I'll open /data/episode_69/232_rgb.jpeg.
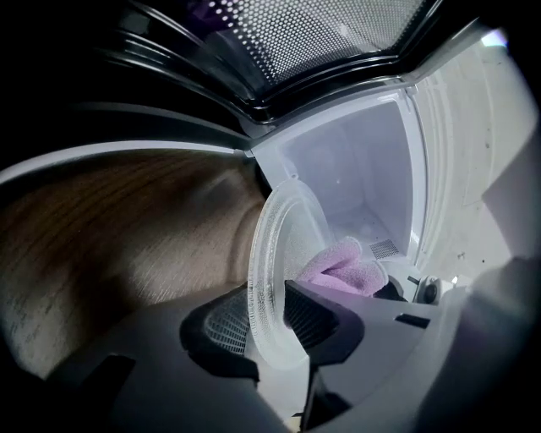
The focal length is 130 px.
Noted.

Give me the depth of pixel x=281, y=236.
Roughly 0.128 metres
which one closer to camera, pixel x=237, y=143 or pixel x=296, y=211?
Pixel x=237, y=143
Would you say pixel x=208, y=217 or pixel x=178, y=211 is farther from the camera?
Pixel x=208, y=217
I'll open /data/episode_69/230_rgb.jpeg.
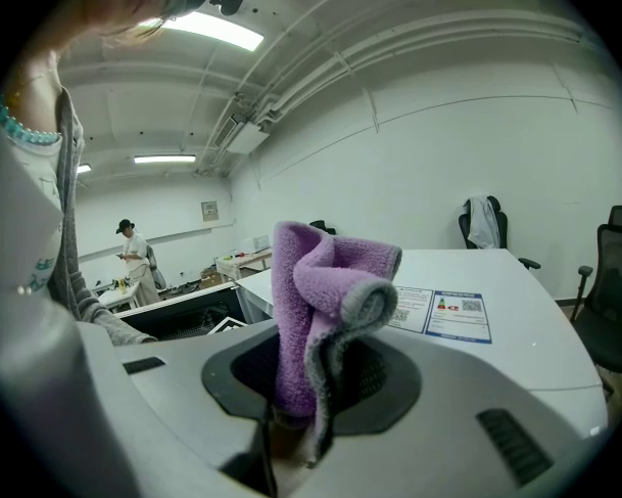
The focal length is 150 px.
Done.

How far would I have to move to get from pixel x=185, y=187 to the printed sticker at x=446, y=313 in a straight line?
Roughly 5.071 metres
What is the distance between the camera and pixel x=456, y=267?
Roughly 0.158 metres
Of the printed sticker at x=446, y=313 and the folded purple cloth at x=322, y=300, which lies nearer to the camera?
The folded purple cloth
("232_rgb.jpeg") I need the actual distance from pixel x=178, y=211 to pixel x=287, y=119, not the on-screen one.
Roughly 0.127 metres
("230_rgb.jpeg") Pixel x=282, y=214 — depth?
Roughly 2.907 metres
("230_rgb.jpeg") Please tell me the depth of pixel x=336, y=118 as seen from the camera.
Roughly 1.752 metres
